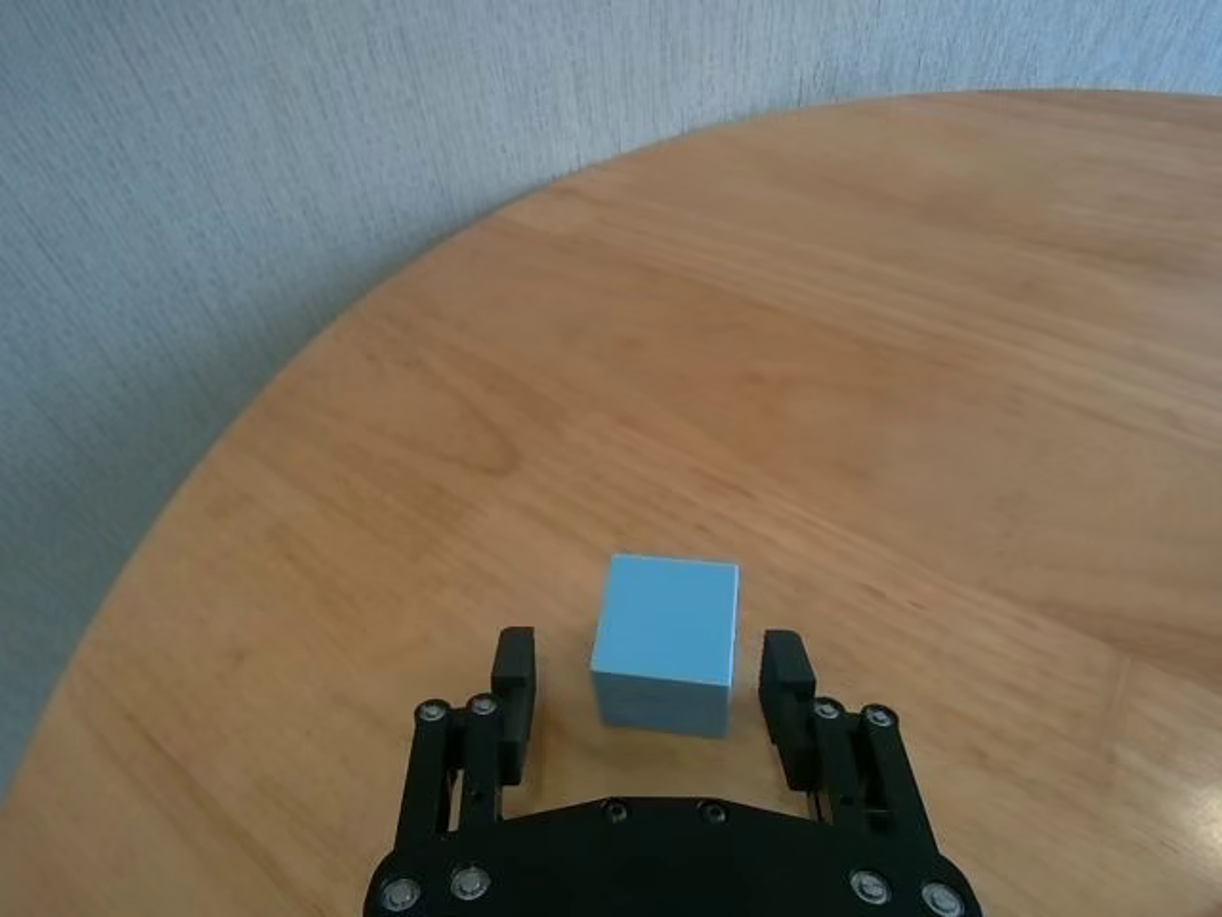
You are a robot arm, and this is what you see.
- need width of the light blue block
[A] 1.9 cm
[B] 3.0 cm
- B
- What's the range from the camera to the light blue block?
[A] 34.2 cm
[B] 7.5 cm
[C] 3.5 cm
[D] 16.0 cm
- D
